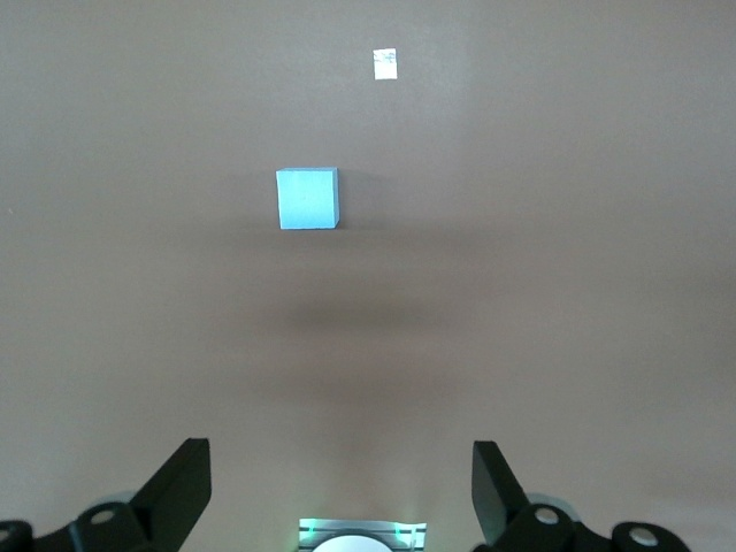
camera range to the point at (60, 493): 0.67m
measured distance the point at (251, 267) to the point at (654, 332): 0.54m
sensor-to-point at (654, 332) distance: 0.59m
